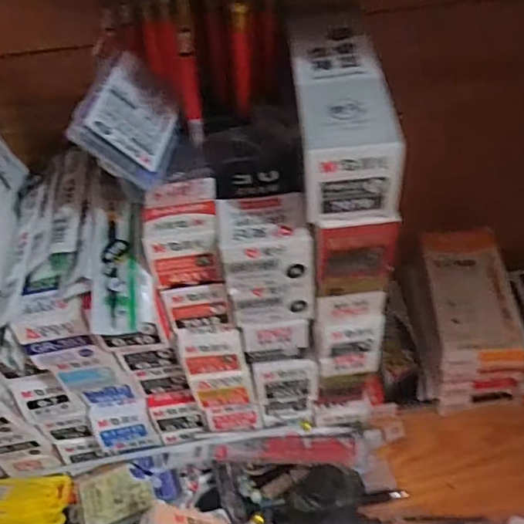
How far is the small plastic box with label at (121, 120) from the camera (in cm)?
33.6
